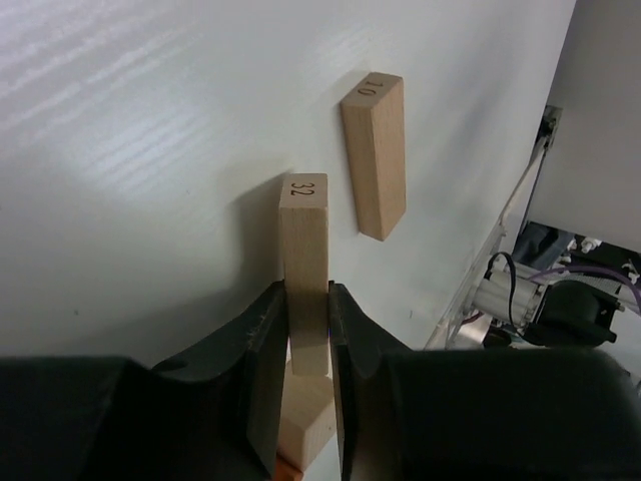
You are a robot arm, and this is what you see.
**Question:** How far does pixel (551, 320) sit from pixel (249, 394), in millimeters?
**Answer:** 513 mm

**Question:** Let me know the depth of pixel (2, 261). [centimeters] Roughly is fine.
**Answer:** 7 cm

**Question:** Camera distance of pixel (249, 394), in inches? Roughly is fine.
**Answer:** 3 in

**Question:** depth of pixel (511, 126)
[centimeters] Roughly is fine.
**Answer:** 42 cm

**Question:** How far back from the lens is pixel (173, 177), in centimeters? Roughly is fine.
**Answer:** 10 cm

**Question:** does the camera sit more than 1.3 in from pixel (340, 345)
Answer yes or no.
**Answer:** Yes

